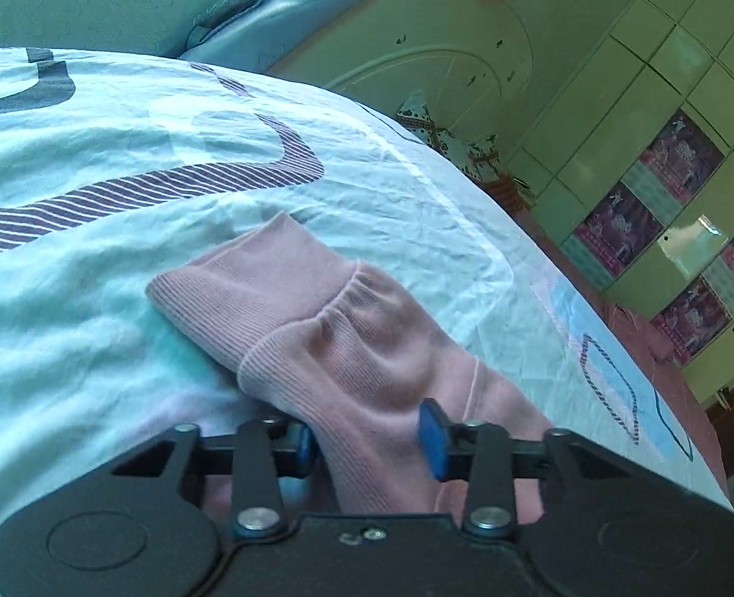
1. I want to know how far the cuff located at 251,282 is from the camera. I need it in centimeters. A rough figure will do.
About 15 cm.
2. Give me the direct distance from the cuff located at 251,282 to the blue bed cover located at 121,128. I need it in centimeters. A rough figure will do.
It's about 13 cm.
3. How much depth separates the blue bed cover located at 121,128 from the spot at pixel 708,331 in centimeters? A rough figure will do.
It's 155 cm farther away.
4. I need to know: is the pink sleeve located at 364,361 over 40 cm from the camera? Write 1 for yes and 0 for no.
0
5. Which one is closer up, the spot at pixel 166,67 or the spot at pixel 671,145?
That would be the spot at pixel 166,67.
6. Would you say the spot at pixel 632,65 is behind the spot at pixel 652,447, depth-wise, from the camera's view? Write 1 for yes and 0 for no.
1
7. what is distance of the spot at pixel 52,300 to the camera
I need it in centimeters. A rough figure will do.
That's 11 cm.
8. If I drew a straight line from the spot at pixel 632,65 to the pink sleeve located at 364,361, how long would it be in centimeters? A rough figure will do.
Around 248 cm, point to point.
